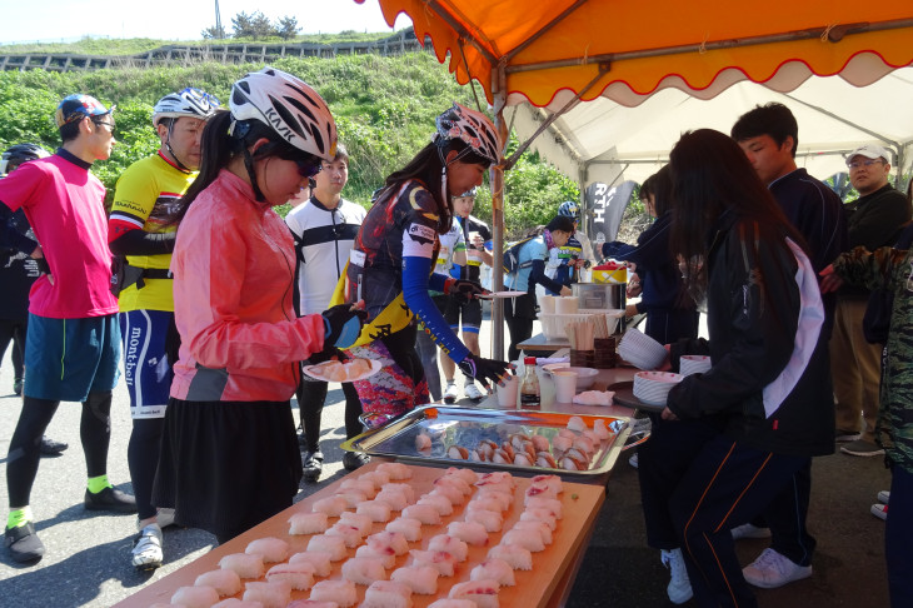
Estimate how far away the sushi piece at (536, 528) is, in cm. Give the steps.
Edges: (516, 523), (552, 540)
Real span ~ 8.9 cm
Apparent span = sqrt((552 - 516)**2 + (540 - 523)**2) = 40 px
Focal length ~ 600 px
Distance = focal length * real span / apparent span = 600 * 8.9 / 40 = 133.5 cm
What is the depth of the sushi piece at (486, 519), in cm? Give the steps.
Edges: (464, 516), (502, 523)
Real span ~ 9.2 cm
Apparent span = sqrt((502 - 464)**2 + (523 - 516)**2) = 39 px
Distance = focal length * real span / apparent span = 600 * 9.2 / 39 = 141.5 cm
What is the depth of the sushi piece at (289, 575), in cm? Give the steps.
Edges: (265, 576), (313, 576)
Real span ~ 9.5 cm
Apparent span = 313 - 265 = 48 px
Distance = focal length * real span / apparent span = 600 * 9.5 / 48 = 118.8 cm
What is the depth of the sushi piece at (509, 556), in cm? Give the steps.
Edges: (489, 550), (532, 568)
Real span ~ 9.6 cm
Apparent span = sqrt((532 - 489)**2 + (568 - 550)**2) = 47 px
Distance = focal length * real span / apparent span = 600 * 9.6 / 47 = 122.6 cm
